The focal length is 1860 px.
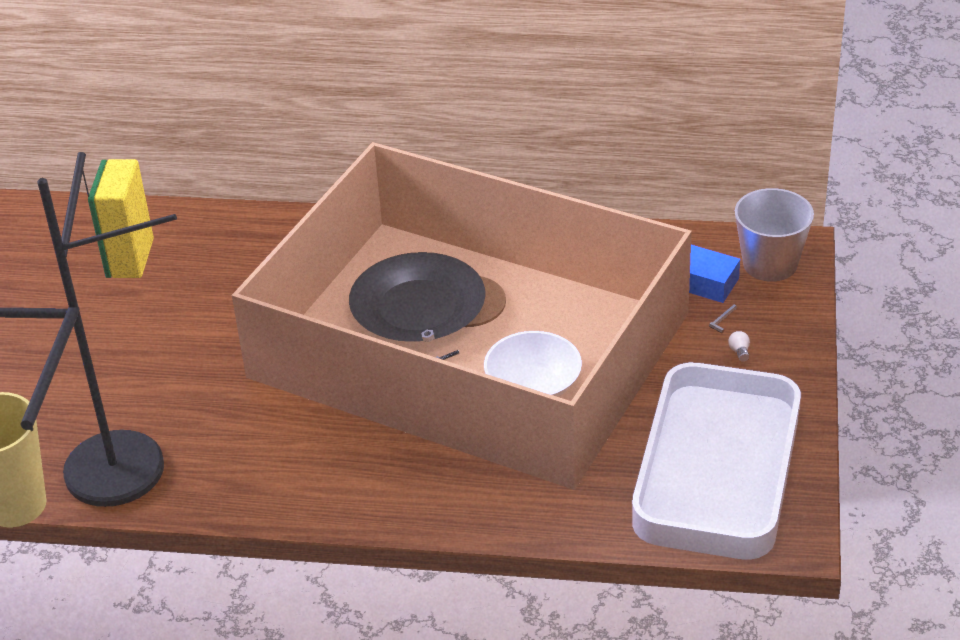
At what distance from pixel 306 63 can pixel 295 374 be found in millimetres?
693

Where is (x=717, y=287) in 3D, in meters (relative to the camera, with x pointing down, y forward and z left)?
(-0.037, 2.099, -0.268)

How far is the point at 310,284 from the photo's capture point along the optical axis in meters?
2.116

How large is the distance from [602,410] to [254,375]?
1.300 feet

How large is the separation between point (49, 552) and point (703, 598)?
1.053m

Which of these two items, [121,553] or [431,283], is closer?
[431,283]

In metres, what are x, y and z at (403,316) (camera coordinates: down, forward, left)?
(-0.004, 2.100, 0.086)

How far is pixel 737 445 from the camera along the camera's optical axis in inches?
76.23

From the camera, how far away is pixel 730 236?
219.8 centimetres

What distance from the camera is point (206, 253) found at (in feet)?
7.275

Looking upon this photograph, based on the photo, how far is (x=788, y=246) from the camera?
2089mm

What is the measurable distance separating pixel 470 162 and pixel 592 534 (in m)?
0.904

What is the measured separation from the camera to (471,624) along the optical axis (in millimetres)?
2865

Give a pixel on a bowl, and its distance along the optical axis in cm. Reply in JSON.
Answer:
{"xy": [535, 361], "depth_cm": 203.6}

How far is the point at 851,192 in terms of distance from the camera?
362.7cm

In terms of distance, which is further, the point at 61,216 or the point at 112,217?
the point at 61,216

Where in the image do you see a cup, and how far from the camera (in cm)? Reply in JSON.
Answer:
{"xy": [772, 232], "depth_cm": 216.5}

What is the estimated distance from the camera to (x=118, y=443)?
1.963 m
